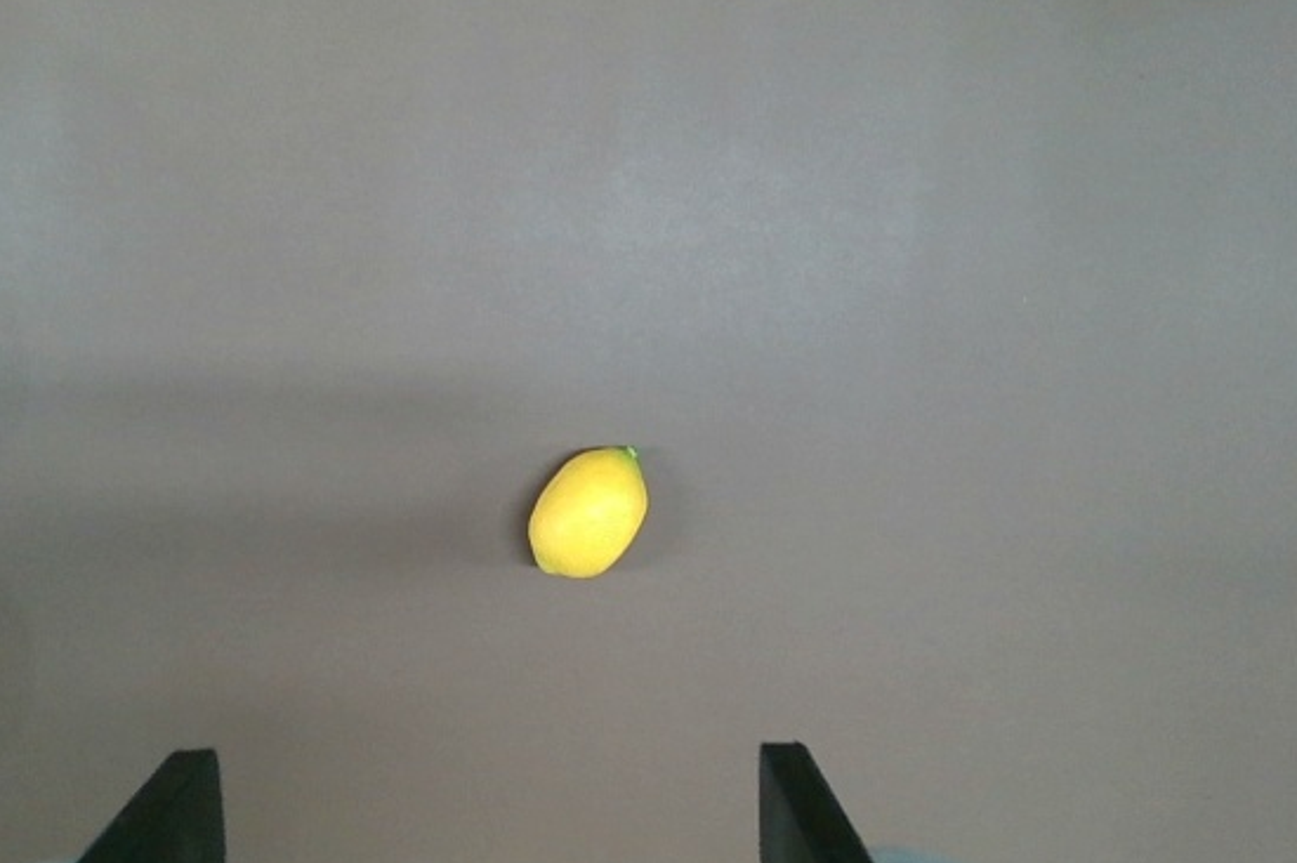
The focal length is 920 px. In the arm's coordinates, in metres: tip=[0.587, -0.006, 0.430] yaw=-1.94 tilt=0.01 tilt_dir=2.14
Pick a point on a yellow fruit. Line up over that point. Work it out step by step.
Yellow fruit: pixel (590, 505)
Spot straight below the gripper: (532, 438)
Offset right in the image: about 0.034 m
Offset up in the image: about -0.033 m
Image right, in the arm's axes = (cos(yaw), sin(yaw)) = (cos(-1.94), sin(-1.94)) = (-0.361, -0.933)
Image up, in the arm's axes = (-sin(yaw), cos(yaw)) = (0.933, -0.361)
Move = offset right * image right + offset up * image up = 0.034 * (-0.361, -0.933) + (-0.033) * (0.933, -0.361) = (-0.043, -0.020) m
Goal = tip + move = (0.587, -0.006) + (-0.043, -0.020) = (0.544, -0.026) m
Length of the move = sqrt((-0.043)^2 + (-0.020)^2) = 0.047 m
Lined up to begin with (within 0.02 m)? 0.047 >= 0.02, so no
